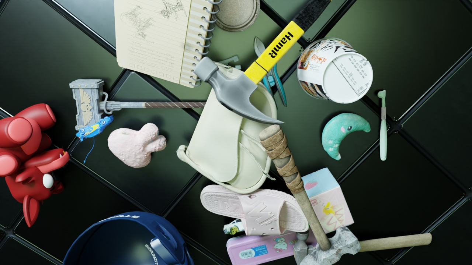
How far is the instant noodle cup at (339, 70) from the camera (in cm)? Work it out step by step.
Edges: (296, 70), (372, 70)
Actual span: about 13.8 cm
Apparent span = 372 - 296 = 76 px
Focal length: about 340 px
Depth = focal length * actual span / apparent span = 340 * 13.8 / 76 = 61.7 cm
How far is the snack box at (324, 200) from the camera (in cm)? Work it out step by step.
Edges: (315, 171), (339, 227)
Actual span: about 12.9 cm
Apparent span = sqrt((339 - 315)^2 + (227 - 171)^2) = 61 px
Depth = focal length * actual span / apparent span = 340 * 12.9 / 61 = 71.9 cm
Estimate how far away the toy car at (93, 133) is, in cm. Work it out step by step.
Edges: (113, 116), (83, 162)
Actual span: about 10.5 cm
Apparent span = sqrt((113 - 83)^2 + (162 - 116)^2) = 55 px
Depth = focal length * actual span / apparent span = 340 * 10.5 / 55 = 64.9 cm
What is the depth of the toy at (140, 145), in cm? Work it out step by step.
Edges: (107, 143), (166, 143)
Actual span: about 12.0 cm
Apparent span = 166 - 107 = 59 px
Depth = focal length * actual span / apparent span = 340 * 12.0 / 59 = 69.2 cm
